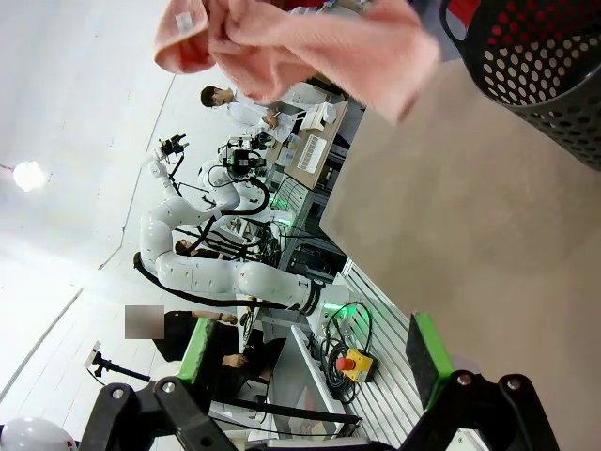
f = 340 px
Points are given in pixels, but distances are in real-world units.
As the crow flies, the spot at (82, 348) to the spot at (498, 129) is three hundred forty centimetres.
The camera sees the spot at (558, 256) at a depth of thirty-six centimetres.
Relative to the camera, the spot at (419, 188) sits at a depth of seventy-three centimetres.
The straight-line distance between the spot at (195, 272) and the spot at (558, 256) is ninety-five centimetres.
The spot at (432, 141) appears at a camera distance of seventy-four centimetres.
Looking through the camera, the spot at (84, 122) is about three hundred thirty centimetres away.
